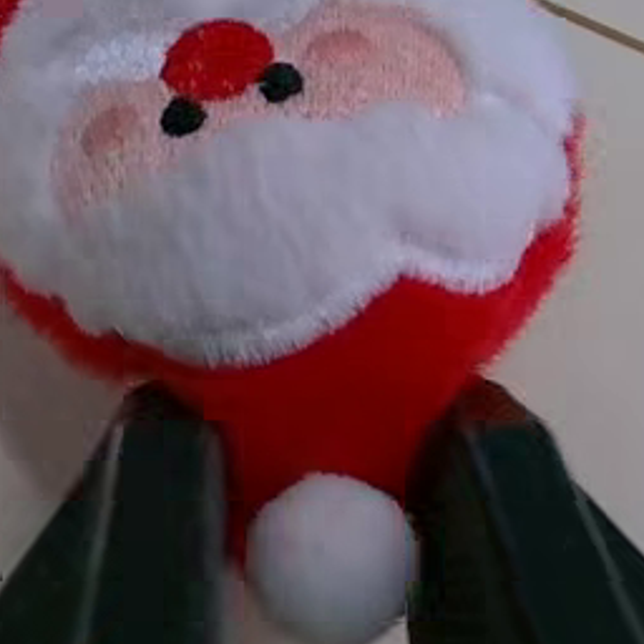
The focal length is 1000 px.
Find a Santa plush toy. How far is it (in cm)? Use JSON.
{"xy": [275, 154], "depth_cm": 8.0}
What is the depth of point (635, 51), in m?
0.159
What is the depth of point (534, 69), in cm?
9.2
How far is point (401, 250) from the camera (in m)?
0.078
